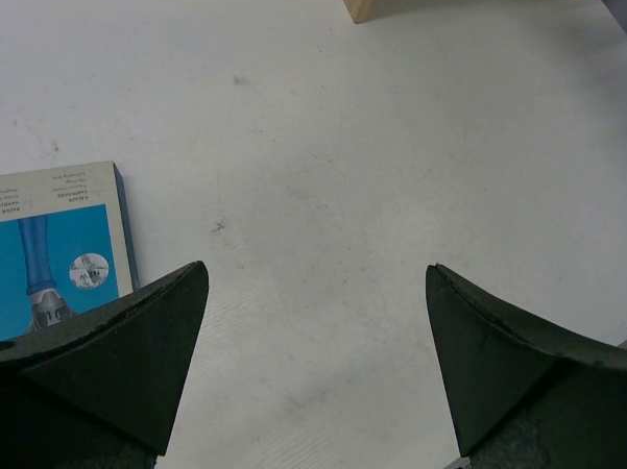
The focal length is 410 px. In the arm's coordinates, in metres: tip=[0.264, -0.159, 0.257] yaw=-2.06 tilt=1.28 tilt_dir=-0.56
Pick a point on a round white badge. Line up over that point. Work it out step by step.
Round white badge: pixel (89, 270)
Spot straight below the gripper: (264, 339)
Offset right in the picture: about -0.143 m
Offset up in the picture: about 0.042 m
Picture right, in the arm's axes = (cos(yaw), sin(yaw)) = (cos(-2.06), sin(-2.06)) = (-0.470, -0.883)
Picture up, in the arm's axes = (-sin(yaw), cos(yaw)) = (0.883, -0.470)
Move = offset right * picture right + offset up * picture up = -0.143 * (-0.470, -0.883) + 0.042 * (0.883, -0.470) = (0.104, 0.107) m
Goal = tip + move = (0.264, -0.159) + (0.104, 0.107) = (0.368, -0.052) m
Distance to move = sqrt(0.104^2 + 0.107^2) = 0.149 m
Lined up already (within 0.02 m)? 0.149 >= 0.02, so no
